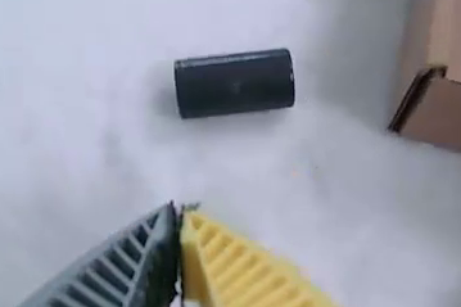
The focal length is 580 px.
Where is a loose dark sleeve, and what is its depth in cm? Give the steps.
Location: (234, 82)
Opposite edges: (176, 90), (292, 77)
Size in the image = √((292 − 176)² + (90 − 77)²) = 117 px
Actual size ≈ 3.5 cm
Depth = focal length × actual size / size in the image = 580 × 3.5 / 117 = 17.4 cm
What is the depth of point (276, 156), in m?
0.18
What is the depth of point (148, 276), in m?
0.11
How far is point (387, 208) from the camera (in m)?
0.17
